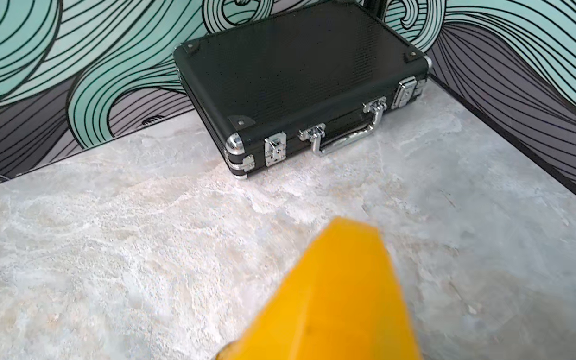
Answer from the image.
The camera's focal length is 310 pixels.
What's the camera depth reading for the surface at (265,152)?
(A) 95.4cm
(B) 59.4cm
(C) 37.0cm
C

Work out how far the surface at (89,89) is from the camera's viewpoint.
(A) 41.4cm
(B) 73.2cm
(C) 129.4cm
A

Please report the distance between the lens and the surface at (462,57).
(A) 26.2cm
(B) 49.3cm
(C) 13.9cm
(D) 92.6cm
B

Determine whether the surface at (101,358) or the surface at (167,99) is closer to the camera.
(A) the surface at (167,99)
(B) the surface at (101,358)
B

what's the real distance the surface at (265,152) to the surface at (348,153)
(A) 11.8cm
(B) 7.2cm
A

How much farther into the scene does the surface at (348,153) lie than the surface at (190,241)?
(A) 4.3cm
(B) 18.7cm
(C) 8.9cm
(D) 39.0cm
C

